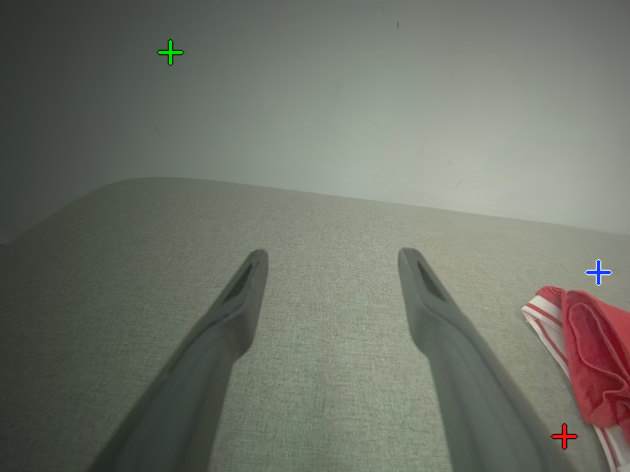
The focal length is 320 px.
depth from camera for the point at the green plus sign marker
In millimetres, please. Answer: 537
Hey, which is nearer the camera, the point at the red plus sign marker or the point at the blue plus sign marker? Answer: point at the red plus sign marker
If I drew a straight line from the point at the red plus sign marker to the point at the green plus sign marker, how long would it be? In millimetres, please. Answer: 687
